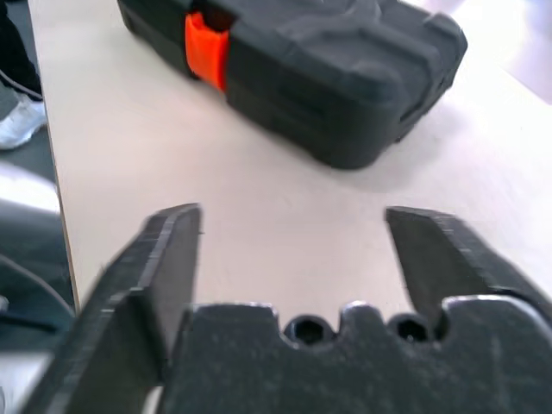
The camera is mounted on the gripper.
From where the picture was taken, the spot at pixel (186, 101) is about 0.227 m away.
The distance of the spot at pixel (262, 306) from the spot at pixel (186, 101) is about 0.199 m.
Between the spot at pixel (262, 306) and the spot at pixel (404, 168), the object deeper in the scene is the spot at pixel (404, 168).
As far as I can tell, the spot at pixel (494, 396) is 0.041 m from the camera.
In camera coordinates, the spot at pixel (306, 200) has a depth of 0.187 m.
The spot at pixel (351, 292) sits 0.154 m from the camera.
From where the picture was taken, the spot at pixel (365, 365) is about 0.045 m away.
